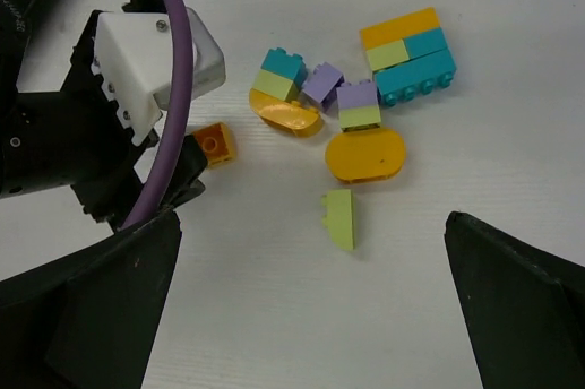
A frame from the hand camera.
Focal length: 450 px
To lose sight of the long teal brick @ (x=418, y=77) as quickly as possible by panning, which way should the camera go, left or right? left
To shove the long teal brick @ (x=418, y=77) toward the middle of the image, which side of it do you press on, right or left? right
